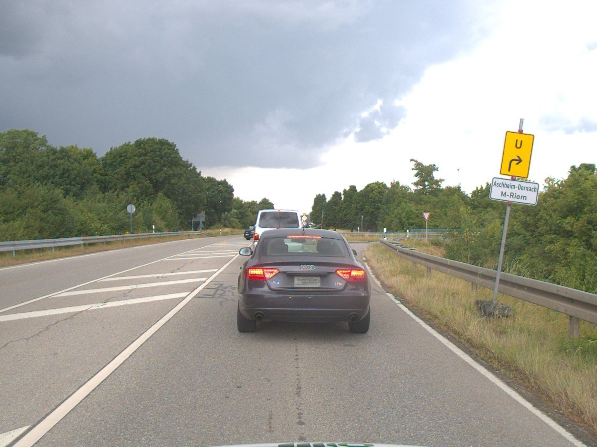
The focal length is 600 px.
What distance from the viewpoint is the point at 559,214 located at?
99.6ft

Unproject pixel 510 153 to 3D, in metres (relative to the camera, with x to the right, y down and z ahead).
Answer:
(3.09, -0.97, 8.80)

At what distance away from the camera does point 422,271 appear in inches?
657

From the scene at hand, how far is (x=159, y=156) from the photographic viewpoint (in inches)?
3014

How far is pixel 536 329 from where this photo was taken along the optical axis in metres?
7.41

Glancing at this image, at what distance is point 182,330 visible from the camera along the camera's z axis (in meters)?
8.46

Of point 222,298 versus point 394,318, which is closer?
point 394,318

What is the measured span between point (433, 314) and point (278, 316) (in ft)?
11.3

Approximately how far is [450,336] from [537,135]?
3.14m

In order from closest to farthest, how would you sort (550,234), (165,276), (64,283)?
(64,283) → (165,276) → (550,234)

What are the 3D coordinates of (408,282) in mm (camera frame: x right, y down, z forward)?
(2543, 1301, 13969)

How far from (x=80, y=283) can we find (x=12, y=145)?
71.3m

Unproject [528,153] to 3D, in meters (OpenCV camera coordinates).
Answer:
(3.35, -0.98, 8.77)

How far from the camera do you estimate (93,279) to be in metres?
15.6

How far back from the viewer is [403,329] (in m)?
8.69

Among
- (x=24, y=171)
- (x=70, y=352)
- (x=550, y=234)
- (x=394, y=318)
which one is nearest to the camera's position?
(x=70, y=352)

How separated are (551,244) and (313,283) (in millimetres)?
24766

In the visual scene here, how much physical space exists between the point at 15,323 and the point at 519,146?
7760mm

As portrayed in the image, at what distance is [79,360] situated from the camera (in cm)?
658

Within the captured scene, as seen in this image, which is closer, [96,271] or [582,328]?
[582,328]

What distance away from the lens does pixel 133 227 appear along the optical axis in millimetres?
42712

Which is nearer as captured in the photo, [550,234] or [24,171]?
[550,234]

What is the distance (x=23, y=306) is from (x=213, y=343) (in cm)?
488
